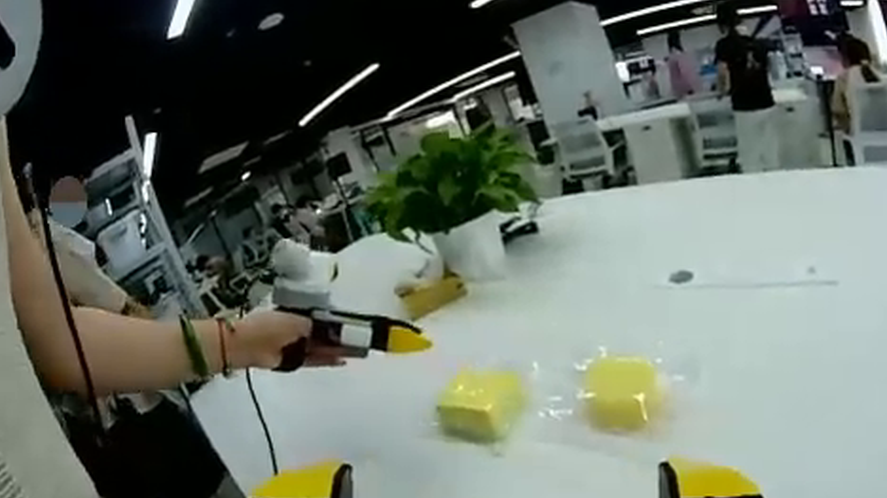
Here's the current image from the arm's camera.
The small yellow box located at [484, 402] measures 0.095m across.
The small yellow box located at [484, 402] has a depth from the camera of 0.421m.
